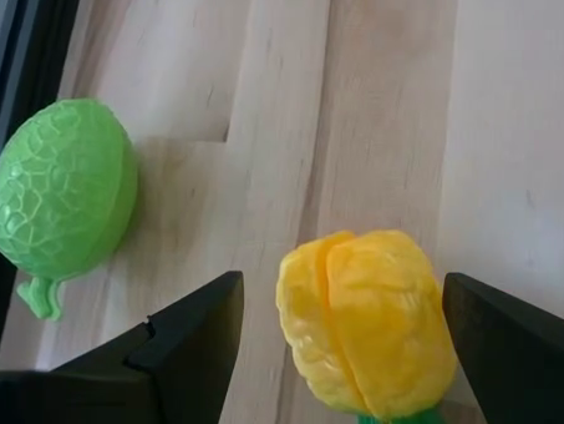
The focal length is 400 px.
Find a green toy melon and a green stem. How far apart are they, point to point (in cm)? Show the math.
Green toy melon: at (62, 185), depth ≈ 13.6 cm
Green stem: at (37, 291), depth ≈ 15.2 cm
Difference in the image plane ≈ 4.3 cm
Depth difference = 15.2 − 13.6 = 1.6 cm
Distance = √(difference in the image plane² + depth difference²) = √(4.3² + 1.6²) = 4.6 cm
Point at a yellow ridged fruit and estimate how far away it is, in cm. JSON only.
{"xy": [359, 288], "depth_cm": 11.1}
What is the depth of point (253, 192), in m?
0.164
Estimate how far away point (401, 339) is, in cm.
10.9
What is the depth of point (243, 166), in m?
0.167
